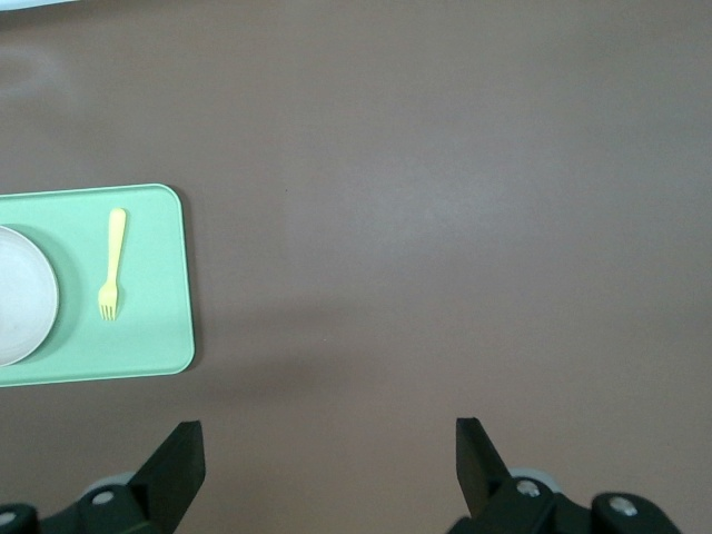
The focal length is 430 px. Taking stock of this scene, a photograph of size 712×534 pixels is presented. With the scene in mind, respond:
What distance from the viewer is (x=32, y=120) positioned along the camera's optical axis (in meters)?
0.591

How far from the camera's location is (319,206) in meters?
0.598

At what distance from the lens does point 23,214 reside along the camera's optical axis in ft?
1.945

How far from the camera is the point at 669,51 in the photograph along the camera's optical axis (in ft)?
1.927

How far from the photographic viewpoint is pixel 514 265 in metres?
0.602

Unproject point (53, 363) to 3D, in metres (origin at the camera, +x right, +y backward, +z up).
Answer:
(-0.433, -0.605, -0.134)

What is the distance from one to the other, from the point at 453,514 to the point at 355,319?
0.319 m

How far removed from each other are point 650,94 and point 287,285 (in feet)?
1.866

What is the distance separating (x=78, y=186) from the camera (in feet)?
1.952

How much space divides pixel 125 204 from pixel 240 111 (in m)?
0.205

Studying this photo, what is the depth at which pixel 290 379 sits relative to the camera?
610mm

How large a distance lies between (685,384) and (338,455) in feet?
1.665

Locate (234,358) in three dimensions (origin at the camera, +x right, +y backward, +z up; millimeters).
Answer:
(-176, -609, -127)

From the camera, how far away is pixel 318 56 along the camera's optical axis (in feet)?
1.927
